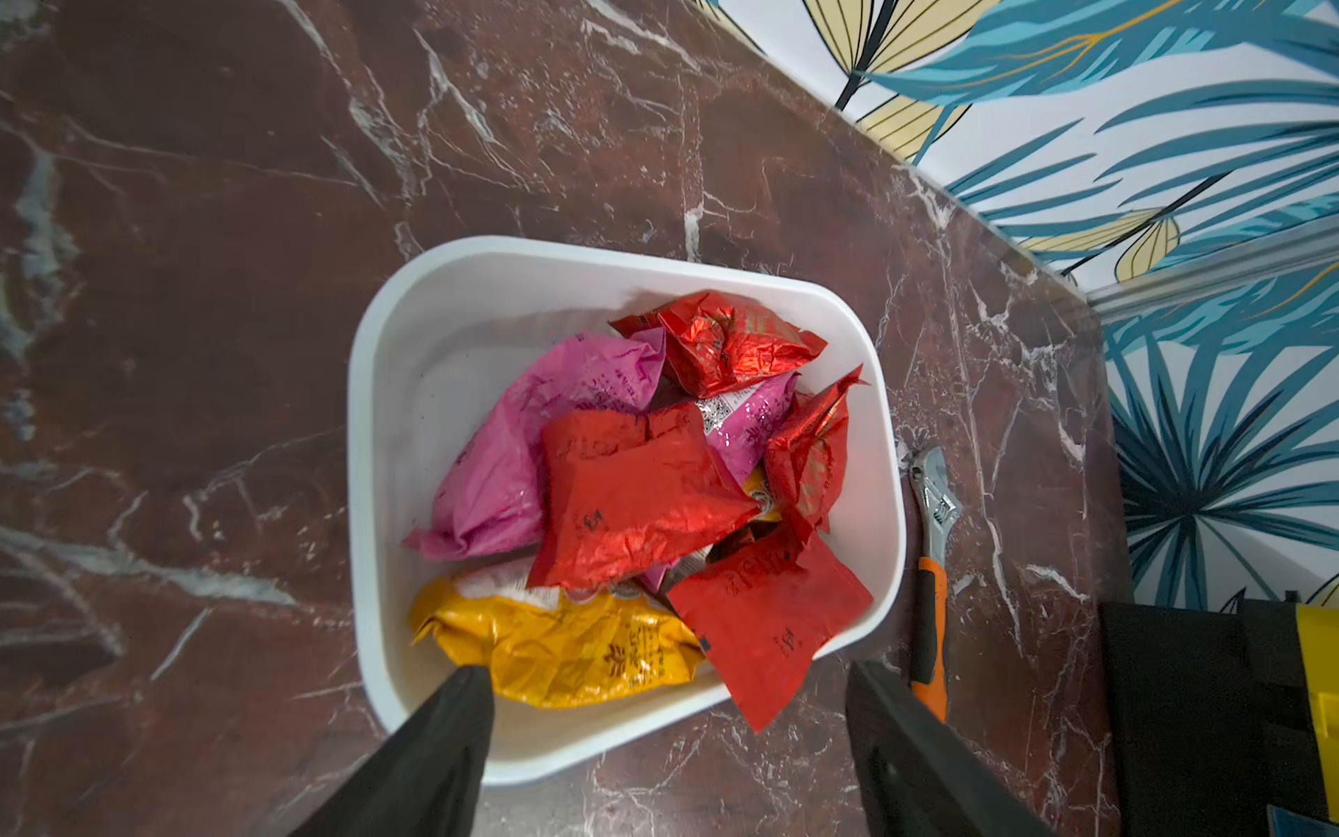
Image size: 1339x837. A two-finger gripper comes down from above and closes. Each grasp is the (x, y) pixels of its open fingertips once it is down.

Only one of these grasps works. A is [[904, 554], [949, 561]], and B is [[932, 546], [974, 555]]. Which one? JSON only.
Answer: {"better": "A", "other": "finger_hits_object"}

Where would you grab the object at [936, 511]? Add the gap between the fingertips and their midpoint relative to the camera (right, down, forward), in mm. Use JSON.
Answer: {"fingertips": [[905, 562], [949, 579]], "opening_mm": 56, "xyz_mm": [197, 109, 354]}

